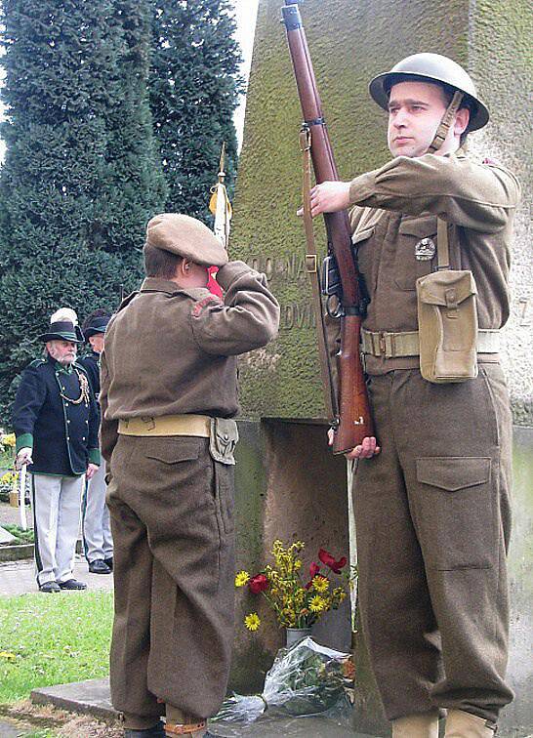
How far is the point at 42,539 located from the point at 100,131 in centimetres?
1023

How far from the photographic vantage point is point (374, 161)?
438 cm

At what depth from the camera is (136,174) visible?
18.5m

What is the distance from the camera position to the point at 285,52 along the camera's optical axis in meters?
4.88

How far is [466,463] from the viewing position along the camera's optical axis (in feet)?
10.9

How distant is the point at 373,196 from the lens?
3348 millimetres

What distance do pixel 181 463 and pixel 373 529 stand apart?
82 cm

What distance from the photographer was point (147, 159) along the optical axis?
733 inches

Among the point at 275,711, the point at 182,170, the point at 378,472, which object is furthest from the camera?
the point at 182,170

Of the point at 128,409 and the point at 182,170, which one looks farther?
the point at 182,170

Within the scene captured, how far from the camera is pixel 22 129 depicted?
1770 centimetres

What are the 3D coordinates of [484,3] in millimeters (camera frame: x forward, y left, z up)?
(4098, -756, 1267)

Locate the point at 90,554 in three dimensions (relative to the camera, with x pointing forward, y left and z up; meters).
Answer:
(10.13, 1.51, -1.59)

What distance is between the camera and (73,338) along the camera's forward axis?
8961 millimetres

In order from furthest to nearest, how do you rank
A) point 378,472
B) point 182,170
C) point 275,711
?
point 182,170 > point 275,711 > point 378,472

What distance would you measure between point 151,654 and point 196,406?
2.81ft

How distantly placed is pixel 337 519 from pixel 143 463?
137cm

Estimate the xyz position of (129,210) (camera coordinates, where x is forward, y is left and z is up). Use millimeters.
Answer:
(18547, 2151, 2488)

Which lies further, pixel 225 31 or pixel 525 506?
pixel 225 31

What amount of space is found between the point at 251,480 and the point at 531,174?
1.64 metres

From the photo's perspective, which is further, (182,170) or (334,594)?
(182,170)

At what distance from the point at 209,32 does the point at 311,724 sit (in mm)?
17863

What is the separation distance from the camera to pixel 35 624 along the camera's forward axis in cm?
712
